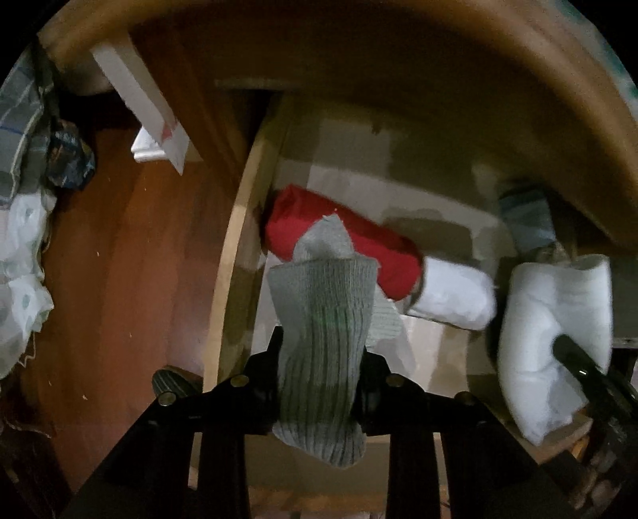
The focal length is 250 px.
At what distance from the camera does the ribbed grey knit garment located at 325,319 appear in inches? 3.4
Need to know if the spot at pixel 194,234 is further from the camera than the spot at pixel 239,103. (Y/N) Y
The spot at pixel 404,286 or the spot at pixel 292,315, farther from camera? spot at pixel 404,286
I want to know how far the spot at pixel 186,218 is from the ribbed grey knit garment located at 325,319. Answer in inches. 20.3
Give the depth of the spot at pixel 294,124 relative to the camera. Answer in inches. 9.2
